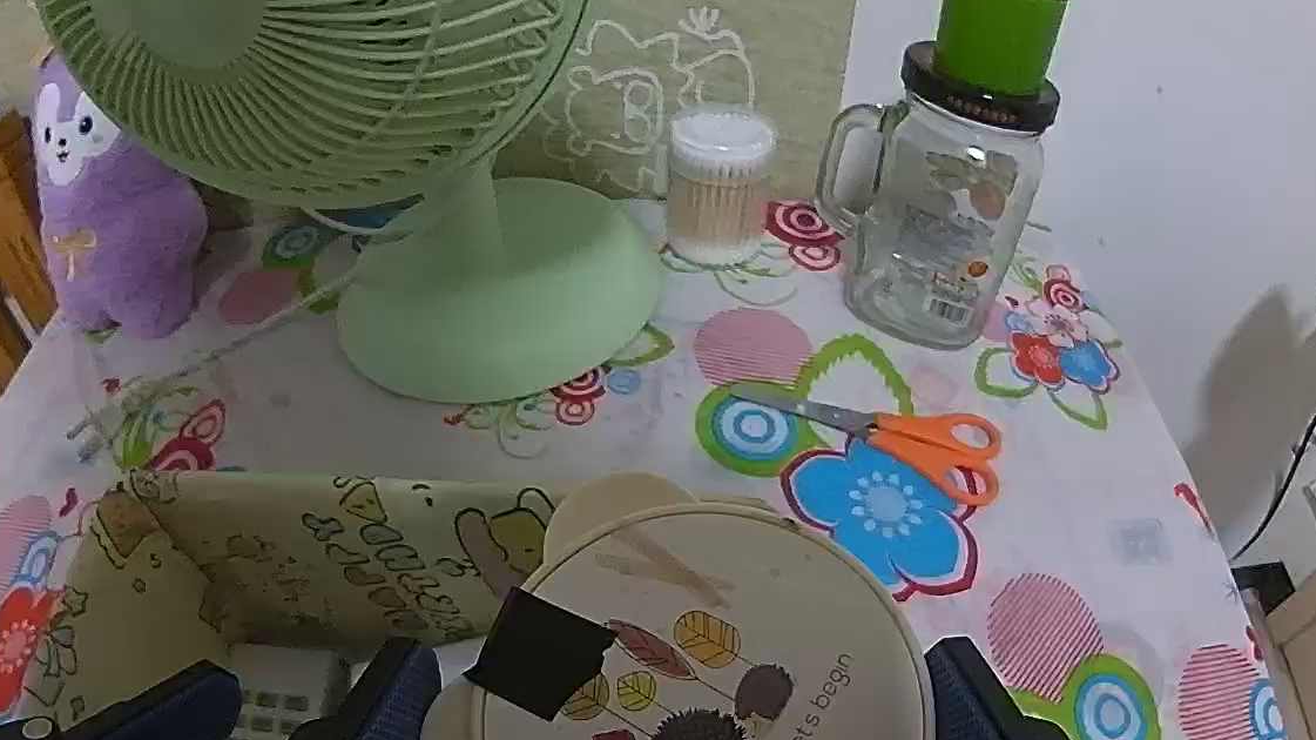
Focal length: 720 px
Considering only the cotton-swab jar and the green cup, is the green cup in the foreground or the background?
the foreground
Would the cotton-swab jar need a longer hook than the green cup to pull it in to the camera?
yes
Would nudging the camera rightward bring the green cup closer to the middle of the view?
yes
Trimming the picture from its left side, which would disappear sooner: the cotton-swab jar or the green cup?
the cotton-swab jar
In a Cartesian frame with y pointing up over the image, would subtracting the y of the cotton-swab jar from the y of the green cup give a positive or negative number?
positive
